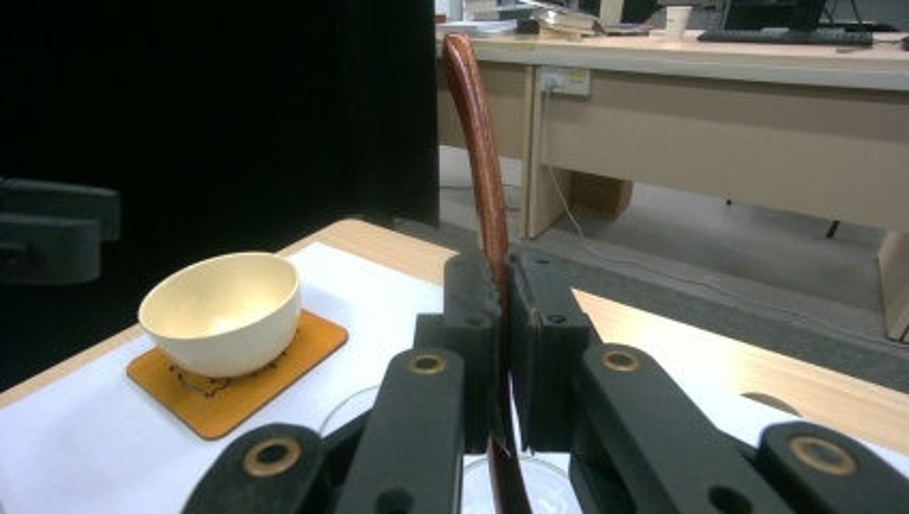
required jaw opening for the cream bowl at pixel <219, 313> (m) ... 0.118
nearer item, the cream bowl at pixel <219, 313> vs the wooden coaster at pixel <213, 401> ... wooden coaster
